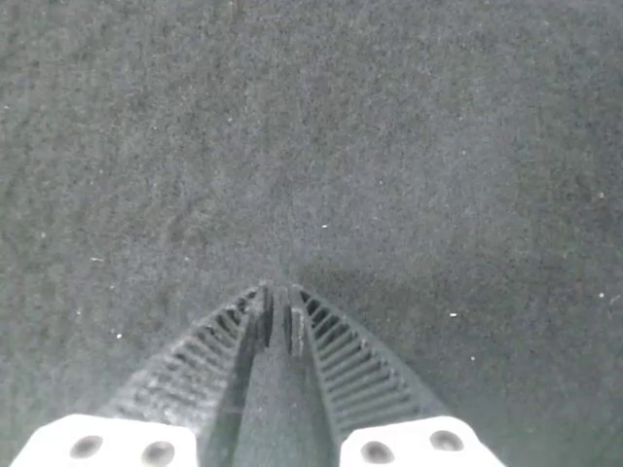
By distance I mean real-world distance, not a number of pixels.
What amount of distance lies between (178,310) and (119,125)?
0.065m

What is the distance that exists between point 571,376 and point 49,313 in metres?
0.167

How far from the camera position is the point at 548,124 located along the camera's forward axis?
0.471 feet

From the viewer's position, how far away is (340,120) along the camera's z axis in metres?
0.146

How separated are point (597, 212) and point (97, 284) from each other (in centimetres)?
16.3

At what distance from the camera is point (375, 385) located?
9.1 cm

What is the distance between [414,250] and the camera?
0.144 m

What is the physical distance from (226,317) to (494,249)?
0.089 metres

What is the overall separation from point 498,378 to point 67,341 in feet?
0.452

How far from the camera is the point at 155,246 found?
144 millimetres

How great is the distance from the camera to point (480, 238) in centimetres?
14.4

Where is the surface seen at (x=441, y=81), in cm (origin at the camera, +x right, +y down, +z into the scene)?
(4.5, -4.9, 14.6)

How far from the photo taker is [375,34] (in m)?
0.148

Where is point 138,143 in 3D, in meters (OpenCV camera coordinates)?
(-0.056, -0.028, 0.147)

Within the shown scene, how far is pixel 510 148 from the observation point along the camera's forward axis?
14.5 cm

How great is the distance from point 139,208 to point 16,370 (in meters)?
0.065

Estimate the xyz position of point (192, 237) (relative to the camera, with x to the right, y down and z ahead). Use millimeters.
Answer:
(-37, 3, 144)

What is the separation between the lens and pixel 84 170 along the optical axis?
0.482 ft
